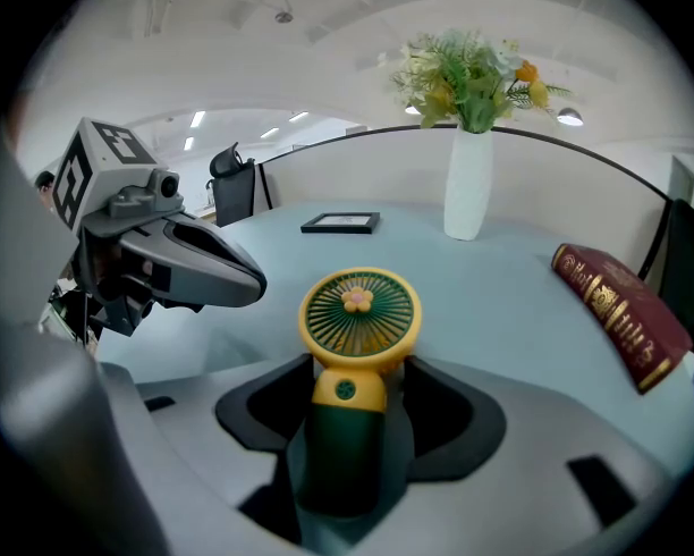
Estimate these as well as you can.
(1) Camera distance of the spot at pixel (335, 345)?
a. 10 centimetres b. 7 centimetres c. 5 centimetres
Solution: a
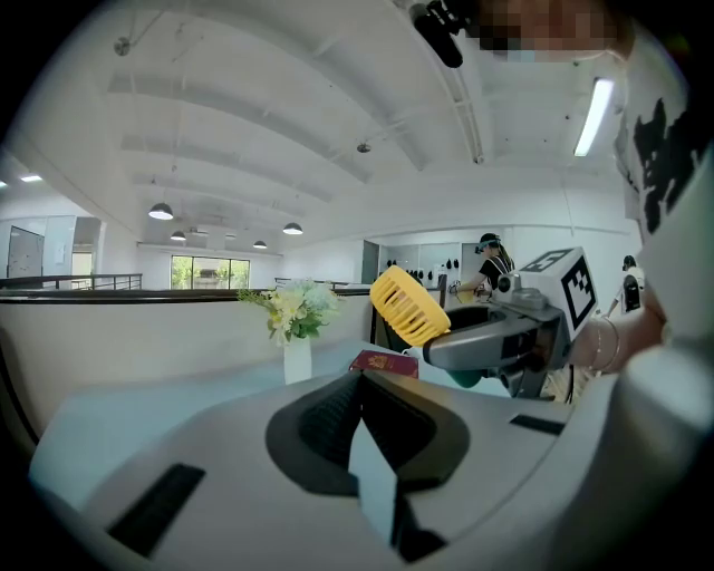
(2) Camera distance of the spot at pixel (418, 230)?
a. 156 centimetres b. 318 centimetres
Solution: b
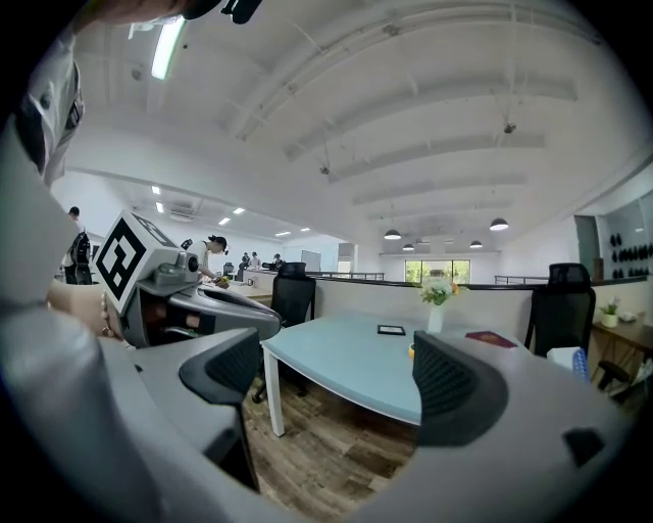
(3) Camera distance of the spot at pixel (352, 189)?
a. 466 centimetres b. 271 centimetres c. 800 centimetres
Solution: a
